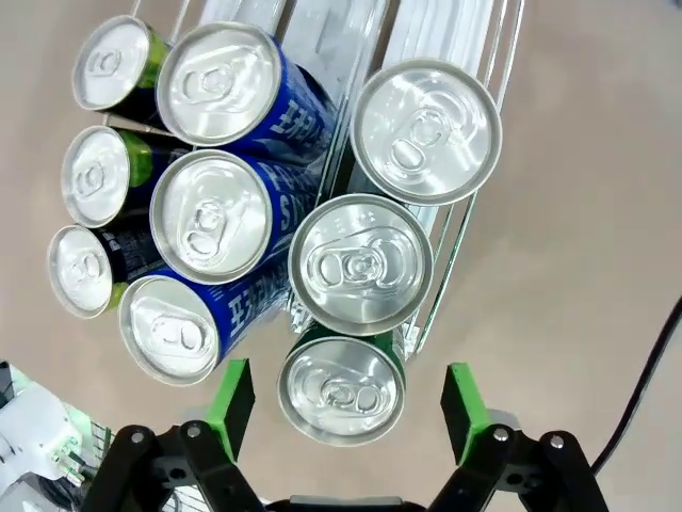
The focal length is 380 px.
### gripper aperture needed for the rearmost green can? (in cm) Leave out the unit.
5.2

